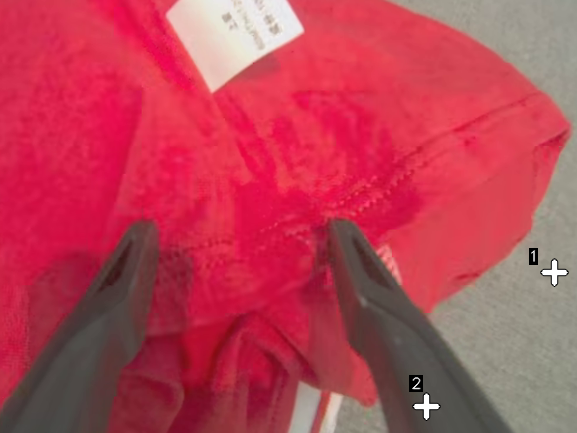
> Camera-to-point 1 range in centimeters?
19.0
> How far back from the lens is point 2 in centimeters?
6.6
